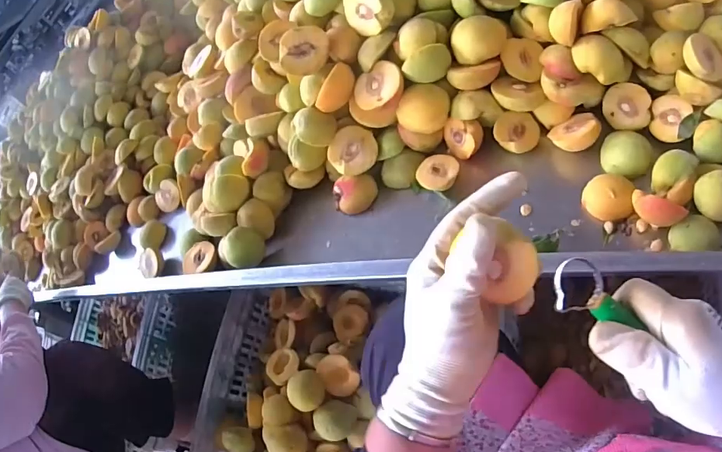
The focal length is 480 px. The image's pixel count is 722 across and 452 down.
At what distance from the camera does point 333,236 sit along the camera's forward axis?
66.7 cm

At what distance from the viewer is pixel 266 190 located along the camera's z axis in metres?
0.696

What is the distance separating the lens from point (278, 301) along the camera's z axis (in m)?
0.879

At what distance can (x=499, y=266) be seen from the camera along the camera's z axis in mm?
308

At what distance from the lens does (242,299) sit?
857 millimetres

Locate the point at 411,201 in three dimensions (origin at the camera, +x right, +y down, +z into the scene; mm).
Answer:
(66, -33, 628)

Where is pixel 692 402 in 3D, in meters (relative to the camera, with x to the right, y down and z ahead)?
(0.182, 0.095, 0.205)

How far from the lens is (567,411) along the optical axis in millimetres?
447

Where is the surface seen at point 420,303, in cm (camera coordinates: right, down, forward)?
(4.0, 5.3, 32.0)

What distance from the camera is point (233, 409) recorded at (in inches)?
33.59

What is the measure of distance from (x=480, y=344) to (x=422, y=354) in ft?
0.137

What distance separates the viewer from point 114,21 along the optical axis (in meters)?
1.069

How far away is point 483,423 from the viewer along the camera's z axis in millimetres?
427
